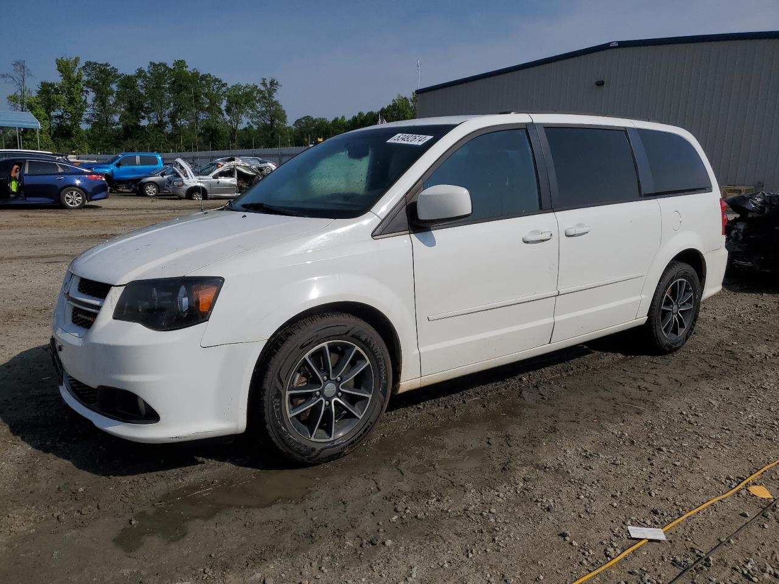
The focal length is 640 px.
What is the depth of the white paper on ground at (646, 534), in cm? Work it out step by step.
Edges: (628, 532), (665, 535)
Real size ≈ 16.1 cm
Size in pixels = √((665 - 628)² + (535 - 532)²) = 37 px
Distance = focal length · real size / size in pixels = 640 · 16.1 / 37 = 278.5 cm
